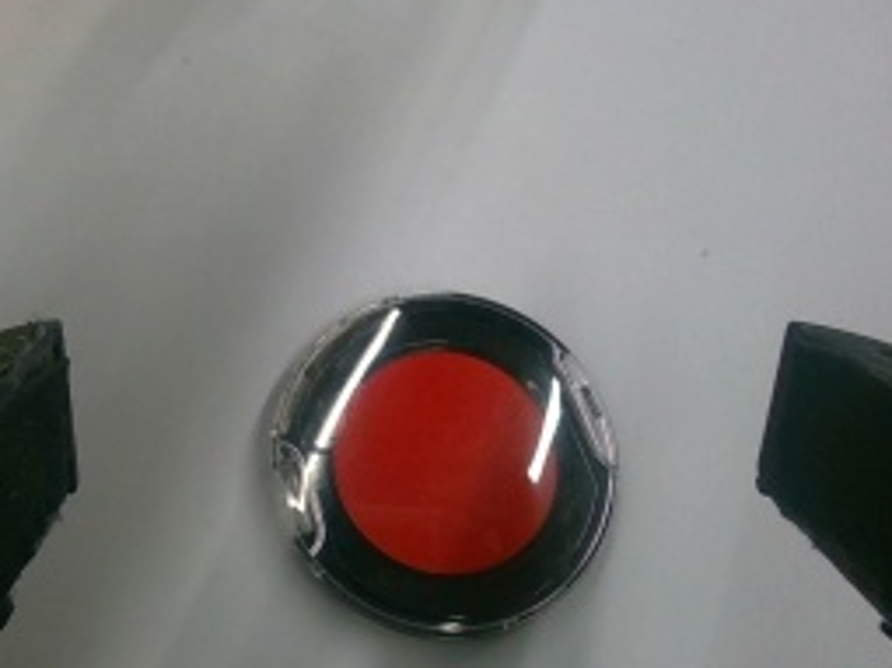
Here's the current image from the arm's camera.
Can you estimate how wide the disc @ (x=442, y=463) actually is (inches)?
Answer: 2.5 inches
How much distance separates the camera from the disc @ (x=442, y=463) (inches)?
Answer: 5.5 inches
